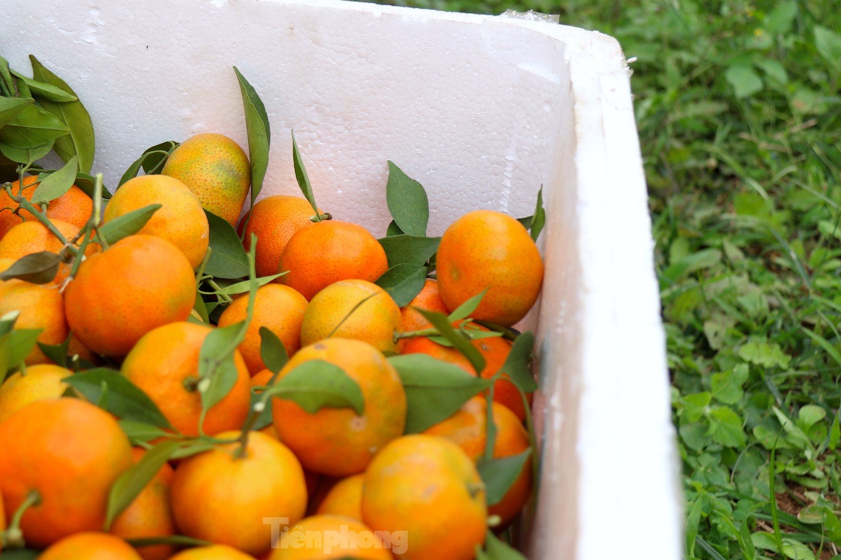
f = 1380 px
[INFO] pixel (303,64) vs the single mandarin with leaf at pixel (57,466) nearer: The single mandarin with leaf at pixel (57,466).
[INFO] pixel (189,342) vs pixel (387,77) nearer: Pixel (189,342).
[INFO] depth at pixel (594,317): 50.4 cm.
